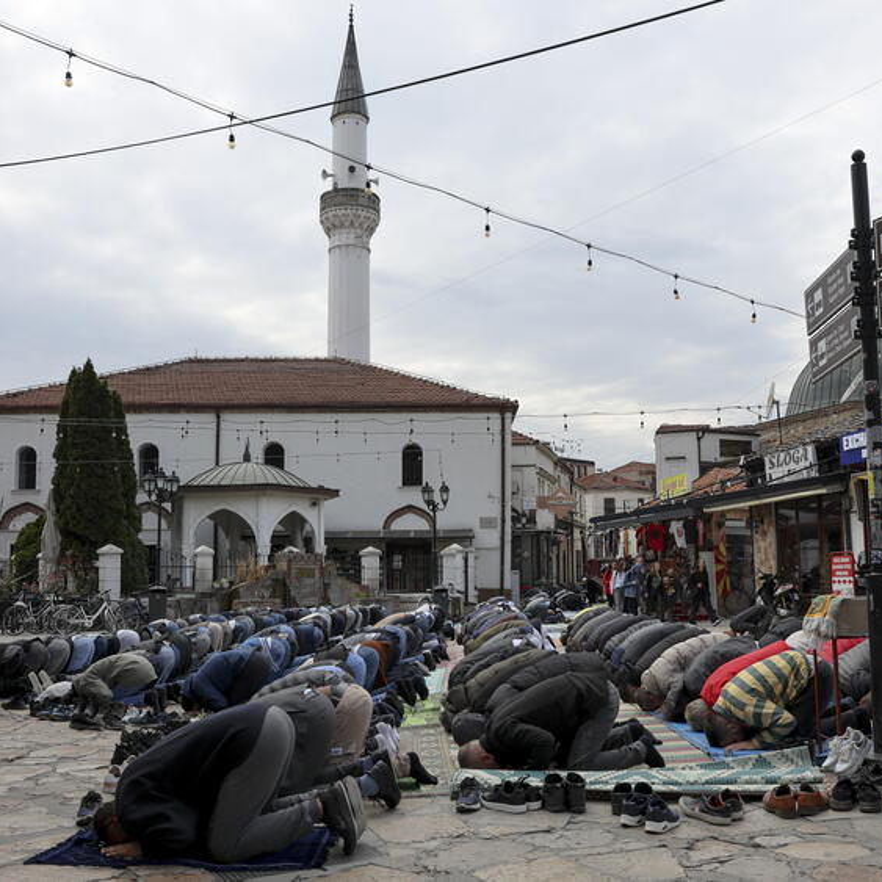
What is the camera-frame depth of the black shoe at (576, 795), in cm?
518.4
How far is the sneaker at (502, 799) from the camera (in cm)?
525.8
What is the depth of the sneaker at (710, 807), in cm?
489.8
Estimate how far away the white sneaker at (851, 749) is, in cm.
567.2
